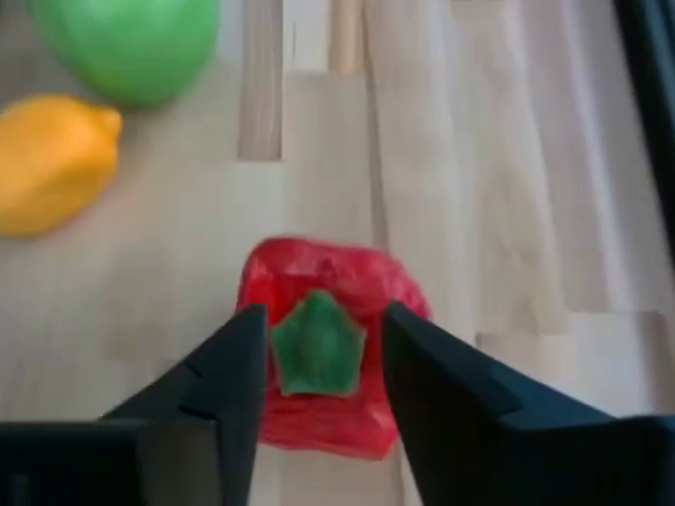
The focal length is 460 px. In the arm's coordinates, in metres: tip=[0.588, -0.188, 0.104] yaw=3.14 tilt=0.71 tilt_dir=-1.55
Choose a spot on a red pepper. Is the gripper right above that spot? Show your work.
Red pepper: pixel (328, 425)
Where the gripper would land: (331, 335)
Error right in the image ≈ -0.001 m
Error up in the image ≈ -0.021 m
Image right, in the arm's axes = (cos(yaw), sin(yaw)) = (cos(3.14), sin(3.14)) = (-1.000, 0.002)
Image up, in the arm's axes = (-sin(yaw), cos(yaw)) = (-0.002, -1.000)
Move = error right × image right + error up × image up = -0.001 × (-1.000, 0.002) + (-0.021) × (-0.002, -1.000) = (0.001, 0.021) m
New position = tip + move = (0.588, -0.188) + (0.001, 0.021) = (0.589, -0.167) m
Length of the move = √(0.001² + 0.021²) = 0.021 m
Lined up (within 0.02 m)? 0.021 ≥ 0.02, so no
